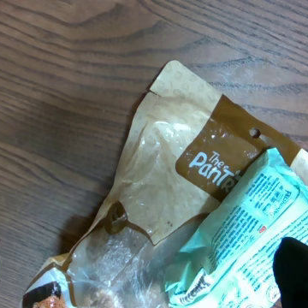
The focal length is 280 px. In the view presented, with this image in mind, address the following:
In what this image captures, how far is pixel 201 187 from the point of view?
0.634 ft

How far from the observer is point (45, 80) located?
0.192 m

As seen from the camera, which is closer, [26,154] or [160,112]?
[160,112]

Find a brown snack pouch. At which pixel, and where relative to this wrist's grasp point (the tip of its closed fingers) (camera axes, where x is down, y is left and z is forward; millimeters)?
(176,183), offset (-14, -25, 94)

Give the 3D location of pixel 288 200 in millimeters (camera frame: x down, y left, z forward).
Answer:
(29, -83, 181)

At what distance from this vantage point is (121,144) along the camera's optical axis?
0.670 feet

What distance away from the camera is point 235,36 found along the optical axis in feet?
0.623

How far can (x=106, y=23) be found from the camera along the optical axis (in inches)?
7.29

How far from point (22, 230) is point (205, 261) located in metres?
0.146

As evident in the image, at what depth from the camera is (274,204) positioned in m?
0.180

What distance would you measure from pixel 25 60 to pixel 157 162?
0.388ft

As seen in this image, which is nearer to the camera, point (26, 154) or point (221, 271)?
point (221, 271)

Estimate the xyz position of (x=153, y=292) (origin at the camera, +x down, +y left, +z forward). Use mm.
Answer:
(96, 1, 193)

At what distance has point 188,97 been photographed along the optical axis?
0.635ft

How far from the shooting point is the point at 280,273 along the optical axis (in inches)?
3.73

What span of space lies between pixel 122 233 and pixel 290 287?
0.112 meters

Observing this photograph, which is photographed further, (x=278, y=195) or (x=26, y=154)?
(x=26, y=154)

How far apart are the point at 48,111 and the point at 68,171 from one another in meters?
0.047

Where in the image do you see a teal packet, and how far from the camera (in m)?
[262,231], 0.180 m
